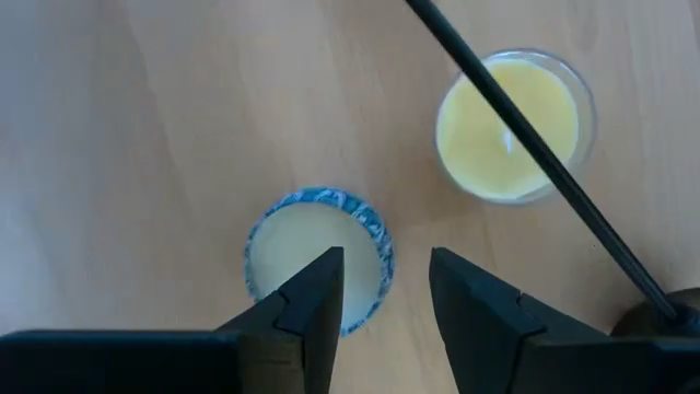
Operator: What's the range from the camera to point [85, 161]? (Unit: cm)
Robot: Approximately 18.1 cm
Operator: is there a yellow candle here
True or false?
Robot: True
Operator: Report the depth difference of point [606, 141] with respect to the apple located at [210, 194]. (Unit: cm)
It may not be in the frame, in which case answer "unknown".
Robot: unknown
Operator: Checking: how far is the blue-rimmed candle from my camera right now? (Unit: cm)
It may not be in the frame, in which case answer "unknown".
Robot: Approximately 14.0 cm
